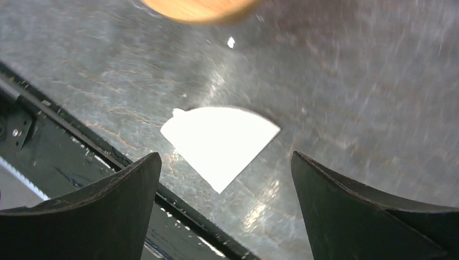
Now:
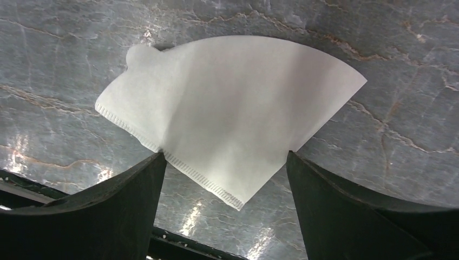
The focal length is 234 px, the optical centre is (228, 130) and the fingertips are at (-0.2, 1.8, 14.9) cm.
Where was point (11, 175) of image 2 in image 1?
[113, 149]
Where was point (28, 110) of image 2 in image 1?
[131, 120]
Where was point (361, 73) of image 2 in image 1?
[277, 125]
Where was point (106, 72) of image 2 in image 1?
[165, 108]
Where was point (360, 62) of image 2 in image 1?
[276, 118]
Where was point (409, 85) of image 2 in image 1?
[301, 133]
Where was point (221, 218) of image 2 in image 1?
[204, 192]
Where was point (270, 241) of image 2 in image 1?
[228, 213]
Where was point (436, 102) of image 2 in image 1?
[316, 144]
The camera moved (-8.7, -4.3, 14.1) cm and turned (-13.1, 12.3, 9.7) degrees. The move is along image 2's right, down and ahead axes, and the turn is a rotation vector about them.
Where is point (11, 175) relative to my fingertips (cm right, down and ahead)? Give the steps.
In image 1: (113, 149)
Lens distortion: small
Corrected for the turn = (113, 149) rotated by (13.1, -12.3, -9.7) degrees = (44, 121)
Disparity in y = 121 - 175 = -54 px
Pixels from centre = 121 - 130 = -9 px
Depth = (focal length * move down - pixels from centre * move ahead) / disparity = (234 * (-4.3) - (-9) * 14.1) / (-54) = (-1006.2 - (-126.9)) / (-54) = -879.3 / (-54) = 16.3 cm
Right of the camera ~ -15.3 cm
Down from the camera ~ 3.2 cm
From the fingertips = (right, down, depth) - fingertips = (-15.3, 3.2, 16.3) - (-0.2, 1.8, 14.9) = (-15.1, 1.4, 1.4) cm
Between the fingers? no
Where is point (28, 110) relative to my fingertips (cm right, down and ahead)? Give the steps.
In image 1: (131, 120)
Lens distortion: small
Corrected for the turn = (131, 120) rotated by (13.1, -12.3, -9.7) degrees = (56, 84)
Disparity in x = 56 - 28 = 28 px
Pixels from centre = 56 - 228 = -172 px
Depth = (focal length * move right - pixels from centre * move ahead) / disparity = (234 * (-8.7) - (-172) * 14.1) / 28 = (-2035.8 - (-2425.2)) / 28 = 389.4 / 28 = 13.9 cm
Right of the camera = (x - centre x) * depth / focal length = (28 - 228) * 13.9 / 234 = -11.9 cm
Down from the camera = (y - centre y) * depth / focal length = (110 - 130) * 13.9 / 234 = -1.2 cm
From the fingertips = (right, down, depth) - fingertips = (-11.9, -1.2, 13.9) - (-0.2, 1.8, 14.9) = (-11.7, -3.0, -1.0) cm
Between the fingers? no
